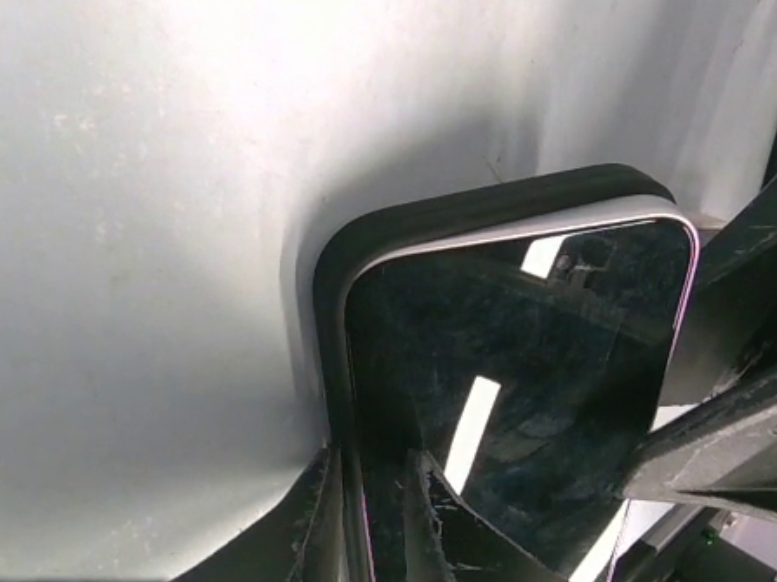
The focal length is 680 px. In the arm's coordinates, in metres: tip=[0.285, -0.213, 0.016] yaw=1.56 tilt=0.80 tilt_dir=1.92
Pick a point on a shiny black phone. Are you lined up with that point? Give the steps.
Shiny black phone: at (513, 362)
Going straight down, the gripper lands at: (371, 464)
Error right in the picture ≈ 0.026 m
Error up in the picture ≈ 0.023 m
Picture right, in the arm's axes = (cos(yaw), sin(yaw)) = (cos(1.56), sin(1.56)) = (0.011, 1.000)
Picture up, in the arm's axes = (-sin(yaw), cos(yaw)) = (-1.000, 0.011)
Move = error right · picture right + error up · picture up = 0.026 · (0.011, 1.000) + 0.023 · (-1.000, 0.011) = (-0.023, 0.026) m
Goal = tip + move = (0.285, -0.213) + (-0.023, 0.026) = (0.262, -0.187) m
Length of the move = √((-0.023)² + 0.026²) = 0.035 m
Lined up (within 0.02 m)? 0.035 ≥ 0.02, so no
